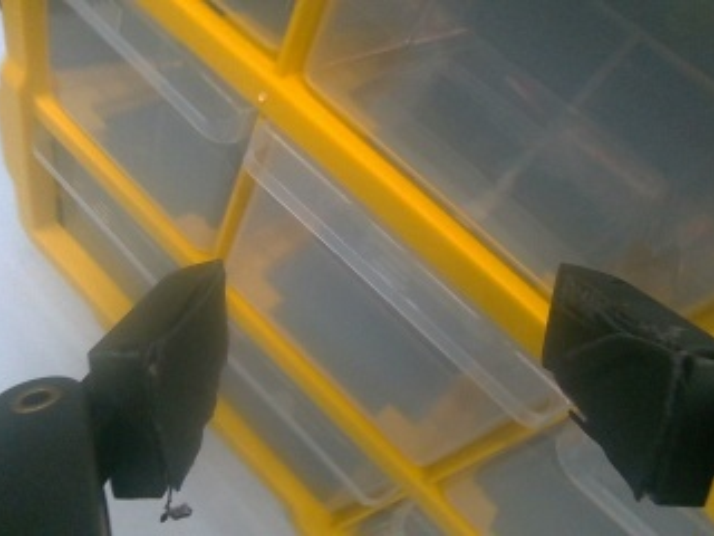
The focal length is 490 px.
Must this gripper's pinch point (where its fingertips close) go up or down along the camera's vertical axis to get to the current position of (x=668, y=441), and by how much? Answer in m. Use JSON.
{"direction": "down", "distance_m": 0.018}

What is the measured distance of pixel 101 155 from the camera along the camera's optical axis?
0.218m

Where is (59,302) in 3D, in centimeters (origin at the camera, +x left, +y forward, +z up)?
(18.3, 28.9, -2.1)

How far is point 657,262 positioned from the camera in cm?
11.6

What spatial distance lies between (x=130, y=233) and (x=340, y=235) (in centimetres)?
12.7

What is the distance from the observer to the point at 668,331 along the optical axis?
2.88 inches

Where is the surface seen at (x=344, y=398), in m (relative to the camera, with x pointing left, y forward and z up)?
(0.005, 0.196, -0.053)

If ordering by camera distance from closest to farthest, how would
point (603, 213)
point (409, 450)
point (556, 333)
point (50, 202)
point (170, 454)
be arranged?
point (170, 454)
point (556, 333)
point (603, 213)
point (409, 450)
point (50, 202)

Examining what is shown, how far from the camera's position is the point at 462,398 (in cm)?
16.0

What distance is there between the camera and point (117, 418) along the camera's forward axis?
6.6cm

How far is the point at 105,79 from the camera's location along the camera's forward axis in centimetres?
19.4

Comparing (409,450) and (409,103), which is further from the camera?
(409,450)

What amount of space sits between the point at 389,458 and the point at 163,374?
5.55 inches

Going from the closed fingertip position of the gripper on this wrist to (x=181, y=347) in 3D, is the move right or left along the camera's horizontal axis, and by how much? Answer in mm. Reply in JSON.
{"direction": "left", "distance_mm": 31}

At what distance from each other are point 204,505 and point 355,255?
0.195 metres

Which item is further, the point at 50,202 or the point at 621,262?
the point at 50,202

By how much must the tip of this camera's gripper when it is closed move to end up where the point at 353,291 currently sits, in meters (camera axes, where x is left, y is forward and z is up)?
(0.006, 0.054, -0.002)

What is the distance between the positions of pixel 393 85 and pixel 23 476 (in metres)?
0.116

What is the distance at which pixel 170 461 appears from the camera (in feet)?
0.231

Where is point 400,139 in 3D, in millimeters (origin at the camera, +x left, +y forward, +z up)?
(-12, 134, 35)

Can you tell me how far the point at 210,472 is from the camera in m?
0.270

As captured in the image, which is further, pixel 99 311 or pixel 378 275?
pixel 99 311

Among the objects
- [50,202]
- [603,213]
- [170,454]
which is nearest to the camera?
[170,454]

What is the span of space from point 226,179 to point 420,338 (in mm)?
91

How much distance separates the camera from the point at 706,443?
7.0cm

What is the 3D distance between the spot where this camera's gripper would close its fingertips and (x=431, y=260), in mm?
26

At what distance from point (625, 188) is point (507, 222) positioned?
0.028 m
